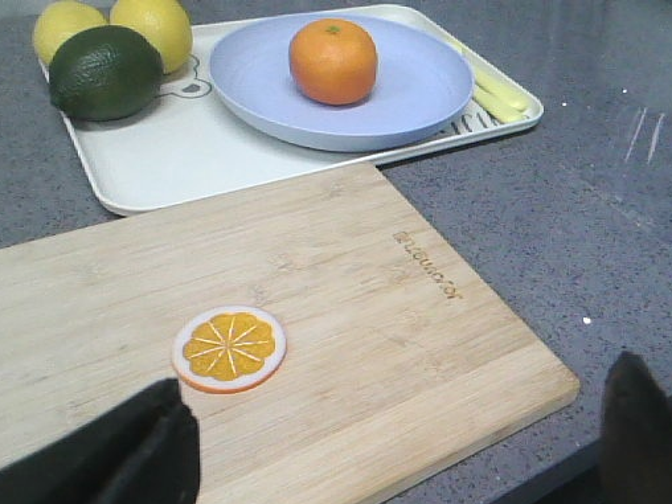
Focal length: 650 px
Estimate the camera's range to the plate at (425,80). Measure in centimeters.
I'd estimate 60 cm.
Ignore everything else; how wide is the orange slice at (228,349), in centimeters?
roughly 6 cm
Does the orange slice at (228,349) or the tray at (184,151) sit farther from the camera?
The tray lies farther out.
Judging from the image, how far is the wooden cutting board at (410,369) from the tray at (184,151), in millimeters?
roughly 267 mm
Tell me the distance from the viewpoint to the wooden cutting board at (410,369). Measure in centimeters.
Maybe 35 cm.
